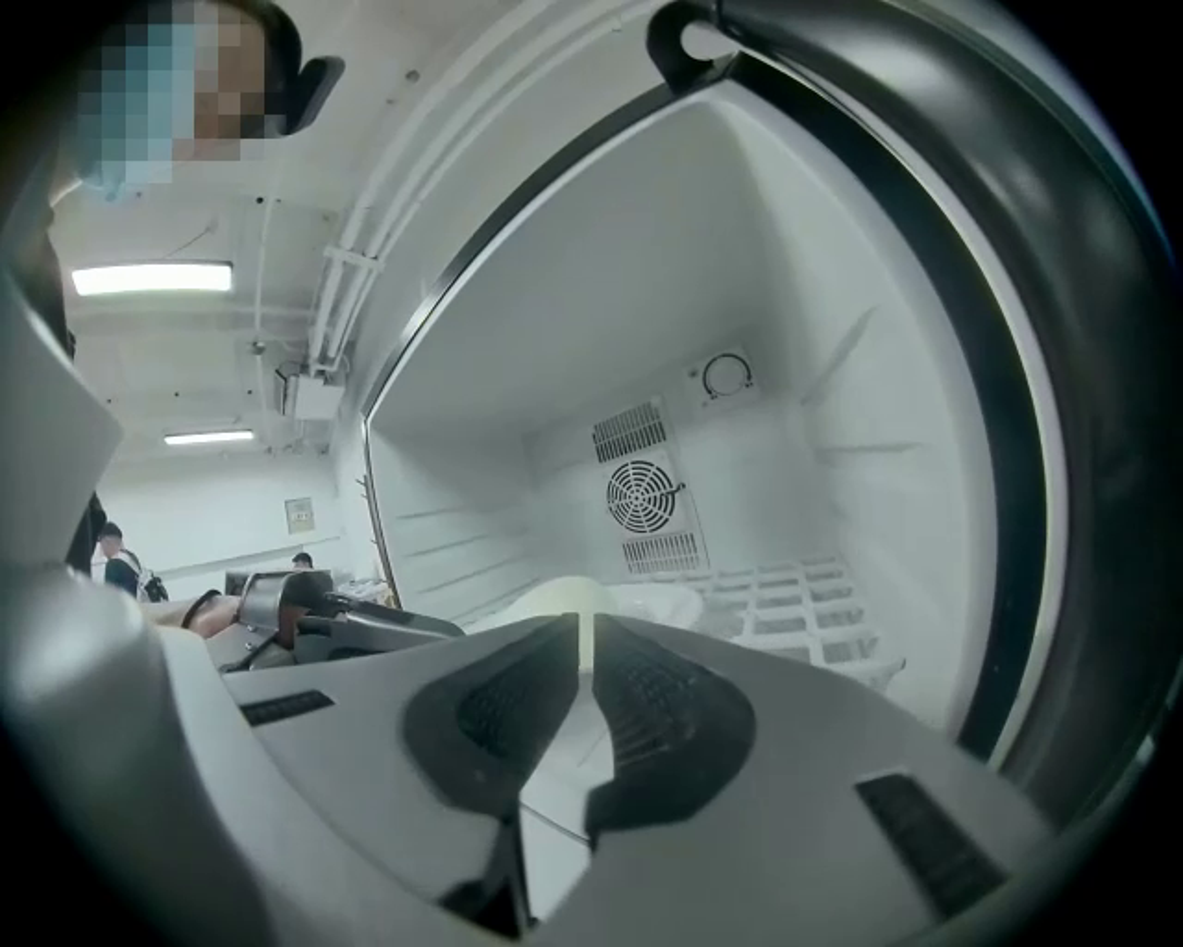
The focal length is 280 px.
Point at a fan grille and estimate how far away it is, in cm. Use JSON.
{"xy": [644, 494], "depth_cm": 29.1}
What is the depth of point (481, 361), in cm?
20.9
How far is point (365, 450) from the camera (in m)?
0.256
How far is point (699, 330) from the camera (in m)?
0.219
